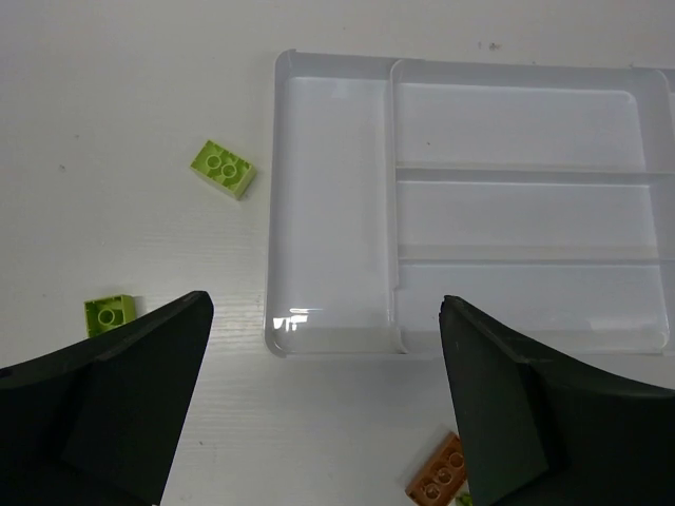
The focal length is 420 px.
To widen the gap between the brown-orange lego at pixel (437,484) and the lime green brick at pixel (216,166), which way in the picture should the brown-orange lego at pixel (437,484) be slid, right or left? Right.
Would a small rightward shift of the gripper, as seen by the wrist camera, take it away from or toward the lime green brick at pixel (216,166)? Away from.
